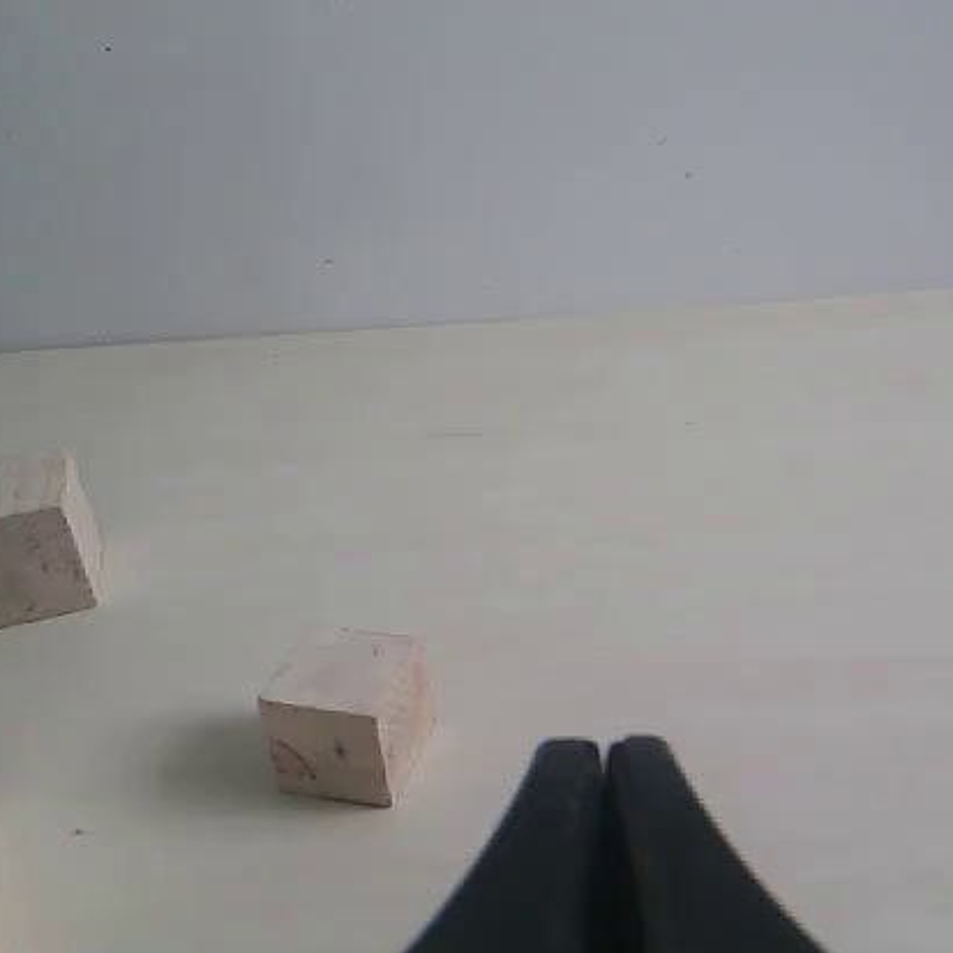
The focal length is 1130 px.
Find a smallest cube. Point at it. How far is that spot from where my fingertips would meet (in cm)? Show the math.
Where the fingertips would meet: at (603, 825), depth ≈ 12.0 cm
Smallest cube: at (344, 711), depth ≈ 34.5 cm
Forward = object depth − fingertip depth = 34.5 − 12.0 = 22.5 cm
Right of the fingertips ≈ -7.5 cm
Down from the fingertips ≈ 2.8 cm
Straight-line distance = √(forward² + right² + down²) = √(22.5² + (-7.5)² + 2.8²) = 23.9 cm
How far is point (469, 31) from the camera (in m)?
0.59
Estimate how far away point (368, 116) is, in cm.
61.8
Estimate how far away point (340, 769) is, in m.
0.36
